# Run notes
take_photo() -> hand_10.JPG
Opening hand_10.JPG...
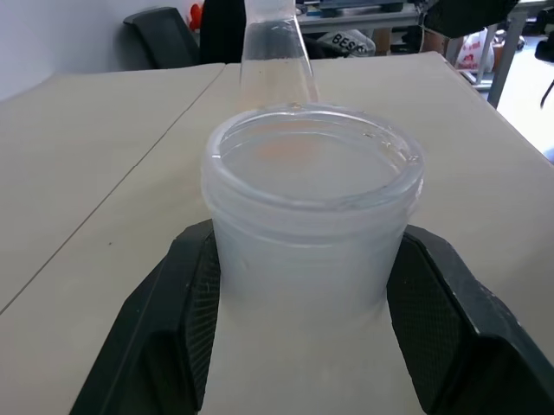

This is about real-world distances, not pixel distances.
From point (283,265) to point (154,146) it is 36.1 centimetres.
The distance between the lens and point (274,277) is 7.6 centimetres.
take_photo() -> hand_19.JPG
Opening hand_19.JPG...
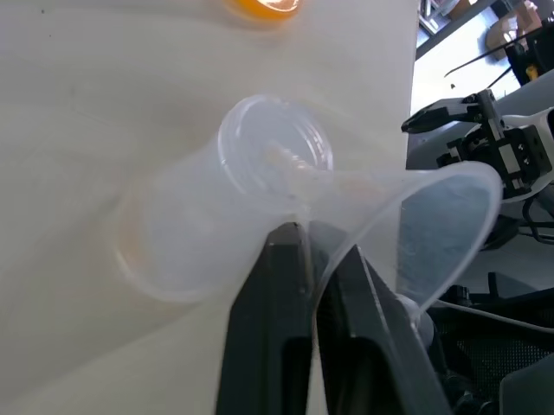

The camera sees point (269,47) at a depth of 33.3 centimetres.
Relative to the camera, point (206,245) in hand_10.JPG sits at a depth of 7.6 centimetres.
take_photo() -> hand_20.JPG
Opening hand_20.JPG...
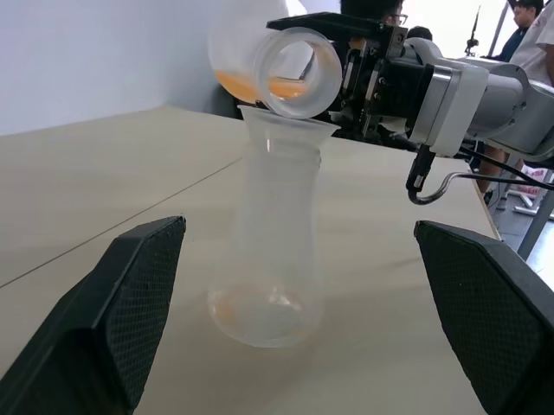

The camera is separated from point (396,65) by 19.8 centimetres.
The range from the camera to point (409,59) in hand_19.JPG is 48.7 centimetres.
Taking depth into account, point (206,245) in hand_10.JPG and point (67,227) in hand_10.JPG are 26.2 centimetres apart.
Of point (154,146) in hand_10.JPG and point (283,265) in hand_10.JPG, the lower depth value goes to point (283,265) in hand_10.JPG.
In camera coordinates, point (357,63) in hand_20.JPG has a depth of 20.4 centimetres.
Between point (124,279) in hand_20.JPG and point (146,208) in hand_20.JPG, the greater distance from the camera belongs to point (146,208) in hand_20.JPG.
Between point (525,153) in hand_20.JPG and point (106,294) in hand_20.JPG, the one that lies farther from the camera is point (525,153) in hand_20.JPG.
